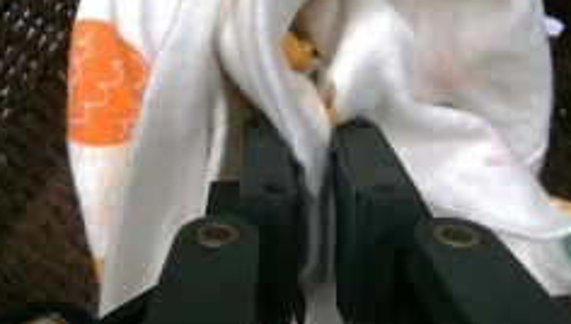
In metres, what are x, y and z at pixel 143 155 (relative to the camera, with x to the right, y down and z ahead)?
(-0.030, -0.001, 0.110)

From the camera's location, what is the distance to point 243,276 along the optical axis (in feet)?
0.216

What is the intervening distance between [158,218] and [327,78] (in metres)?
0.050

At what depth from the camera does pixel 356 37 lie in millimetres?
113

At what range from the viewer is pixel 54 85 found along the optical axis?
1.020ft

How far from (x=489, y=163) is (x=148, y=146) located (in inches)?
3.19

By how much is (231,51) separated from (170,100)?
0.62 inches

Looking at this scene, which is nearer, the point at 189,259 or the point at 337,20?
the point at 189,259

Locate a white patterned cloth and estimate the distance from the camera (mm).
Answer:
(361, 15), 115 mm

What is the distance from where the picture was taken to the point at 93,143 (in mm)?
125

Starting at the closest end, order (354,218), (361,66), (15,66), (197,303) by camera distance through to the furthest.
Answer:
(197,303) → (354,218) → (361,66) → (15,66)

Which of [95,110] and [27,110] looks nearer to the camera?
[95,110]

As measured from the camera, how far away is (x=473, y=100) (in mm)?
147

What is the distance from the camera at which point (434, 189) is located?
0.127 m

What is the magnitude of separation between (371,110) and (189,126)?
41 millimetres

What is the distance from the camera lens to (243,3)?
99 mm

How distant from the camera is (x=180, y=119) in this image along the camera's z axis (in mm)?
110

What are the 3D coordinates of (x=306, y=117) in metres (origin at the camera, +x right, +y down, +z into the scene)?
(0.004, -0.009, 0.103)
